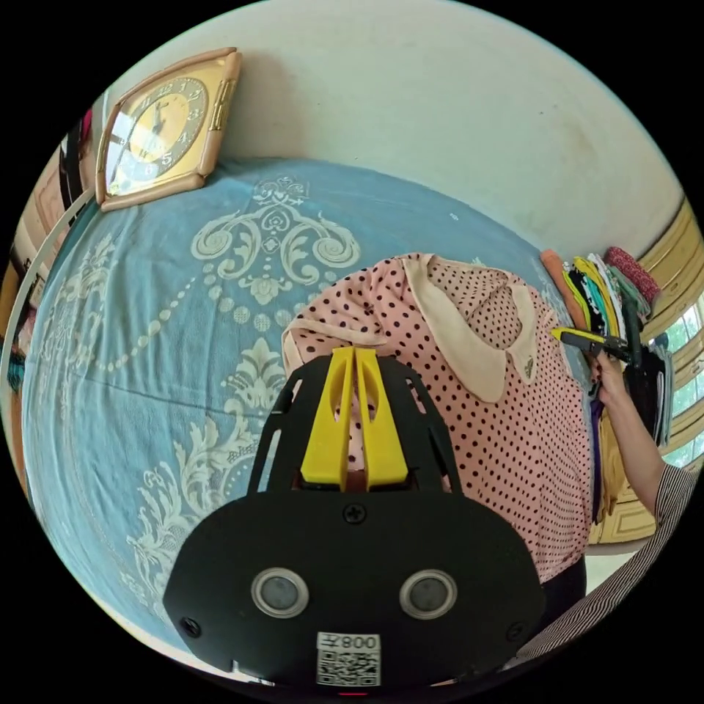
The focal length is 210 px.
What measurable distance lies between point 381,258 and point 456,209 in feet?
1.127

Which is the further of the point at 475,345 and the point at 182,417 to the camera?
the point at 475,345

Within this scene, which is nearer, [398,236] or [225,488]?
[225,488]

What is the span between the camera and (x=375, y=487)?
61 millimetres

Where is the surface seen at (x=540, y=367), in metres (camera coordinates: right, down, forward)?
(0.334, 0.017, 0.281)

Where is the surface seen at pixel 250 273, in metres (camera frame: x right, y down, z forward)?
(-0.121, -0.097, 0.210)

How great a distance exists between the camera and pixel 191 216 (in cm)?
21.7

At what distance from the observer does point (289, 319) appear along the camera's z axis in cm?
20.4

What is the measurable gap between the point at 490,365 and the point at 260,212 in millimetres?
398

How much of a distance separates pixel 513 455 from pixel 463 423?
0.355ft

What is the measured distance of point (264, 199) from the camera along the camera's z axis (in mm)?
258

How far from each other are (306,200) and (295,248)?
12.4cm

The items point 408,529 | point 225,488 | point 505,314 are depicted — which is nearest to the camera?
point 408,529

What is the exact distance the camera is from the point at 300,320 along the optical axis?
192mm

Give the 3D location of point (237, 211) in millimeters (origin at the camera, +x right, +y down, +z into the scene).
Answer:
(-180, -224, 238)

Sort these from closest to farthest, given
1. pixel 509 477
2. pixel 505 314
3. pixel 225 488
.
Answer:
pixel 225 488, pixel 509 477, pixel 505 314

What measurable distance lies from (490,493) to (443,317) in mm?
227

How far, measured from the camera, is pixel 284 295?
0.211m

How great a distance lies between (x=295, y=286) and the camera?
21.8 cm

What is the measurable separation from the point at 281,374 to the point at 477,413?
223 millimetres

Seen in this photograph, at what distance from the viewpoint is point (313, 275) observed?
23.0cm

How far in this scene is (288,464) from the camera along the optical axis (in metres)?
0.064
